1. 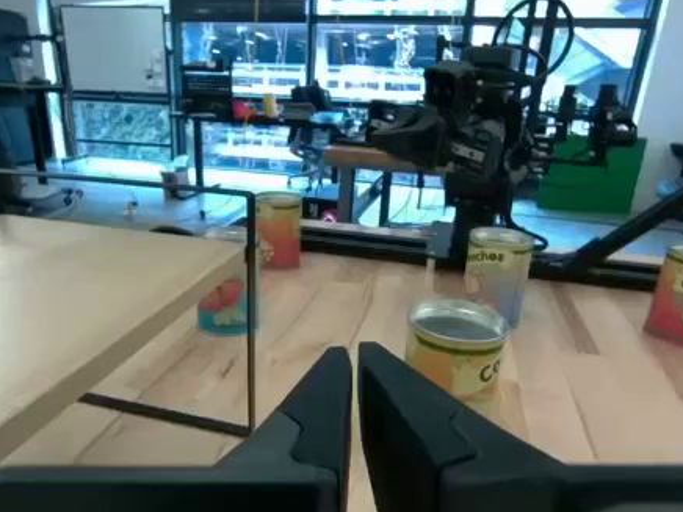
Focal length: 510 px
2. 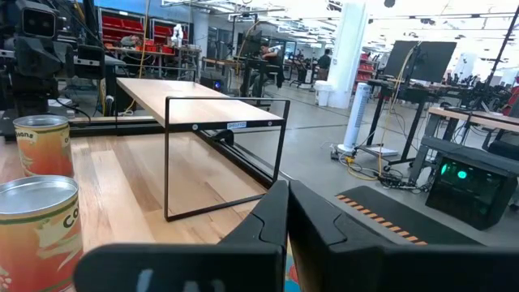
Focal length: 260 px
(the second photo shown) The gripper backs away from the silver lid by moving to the right.
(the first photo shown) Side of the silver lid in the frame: right.
